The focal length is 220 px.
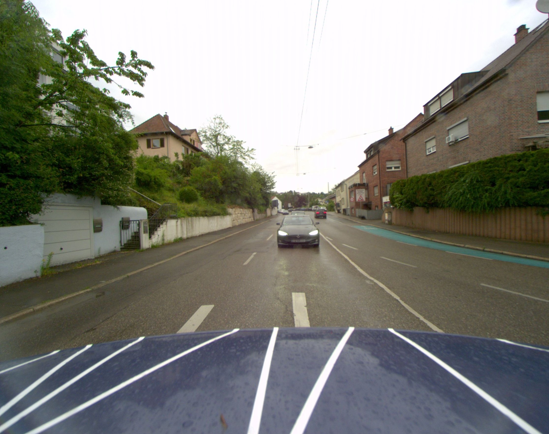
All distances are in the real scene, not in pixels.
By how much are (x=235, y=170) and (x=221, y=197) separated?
6080mm

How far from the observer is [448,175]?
498 inches

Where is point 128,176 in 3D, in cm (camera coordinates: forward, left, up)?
(974, 631, 174)

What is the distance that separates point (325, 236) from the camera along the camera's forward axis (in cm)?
1443

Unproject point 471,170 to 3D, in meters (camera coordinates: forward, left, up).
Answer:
(11.41, -10.14, 2.38)

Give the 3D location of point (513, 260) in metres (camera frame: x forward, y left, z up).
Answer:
(7.69, -8.29, -1.50)

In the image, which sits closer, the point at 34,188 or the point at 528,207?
the point at 34,188

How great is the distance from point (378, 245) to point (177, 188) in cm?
1790

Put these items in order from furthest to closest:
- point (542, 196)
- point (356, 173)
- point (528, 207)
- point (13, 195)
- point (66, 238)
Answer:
1. point (356, 173)
2. point (528, 207)
3. point (542, 196)
4. point (66, 238)
5. point (13, 195)

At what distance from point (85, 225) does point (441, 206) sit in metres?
18.3

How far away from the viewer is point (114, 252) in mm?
10505

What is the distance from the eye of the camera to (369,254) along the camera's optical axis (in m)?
8.74

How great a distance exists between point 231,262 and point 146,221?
741 centimetres

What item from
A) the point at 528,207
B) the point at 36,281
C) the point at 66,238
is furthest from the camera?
the point at 528,207

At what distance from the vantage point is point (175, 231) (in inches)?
535

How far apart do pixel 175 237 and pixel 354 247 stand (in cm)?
1019

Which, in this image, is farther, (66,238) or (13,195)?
(66,238)

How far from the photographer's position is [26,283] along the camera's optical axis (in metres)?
6.08

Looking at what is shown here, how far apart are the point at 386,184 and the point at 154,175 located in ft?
83.8

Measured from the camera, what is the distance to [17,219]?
601cm

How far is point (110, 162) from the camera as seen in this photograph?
7847 millimetres

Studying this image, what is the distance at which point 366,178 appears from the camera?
33.6m

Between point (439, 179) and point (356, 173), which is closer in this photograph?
point (439, 179)
